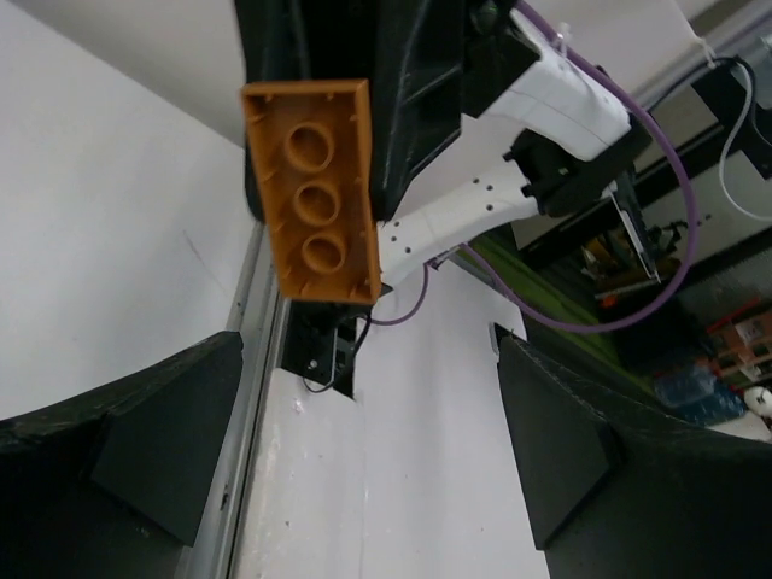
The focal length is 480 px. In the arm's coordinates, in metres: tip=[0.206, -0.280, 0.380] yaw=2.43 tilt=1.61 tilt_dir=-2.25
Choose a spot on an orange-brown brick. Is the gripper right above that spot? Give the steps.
Orange-brown brick: pixel (311, 187)
Where the gripper would land: (72, 560)
Gap right in the picture ≈ -0.039 m (measured in the arm's xy plane; from this camera angle, the point appears right of the landing spot)
Gap up in the picture ≈ 0.024 m
Picture right, in the arm's axes = (cos(yaw), sin(yaw)) = (cos(2.43), sin(2.43)) = (-0.757, 0.653)
Picture up, in the arm's axes = (-sin(yaw), cos(yaw)) = (-0.653, -0.757)
Move = gap right × picture right + gap up × picture up = -0.039 × (-0.757, 0.653) + 0.024 × (-0.653, -0.757) = (0.014, -0.044) m
Target = tip + move = (0.206, -0.280) + (0.014, -0.044) = (0.220, -0.324) m
Distance to move = √(0.014² + (-0.044)²) = 0.046 m
Lined up (within 0.02 m)? 0.046 ≥ 0.02, so no
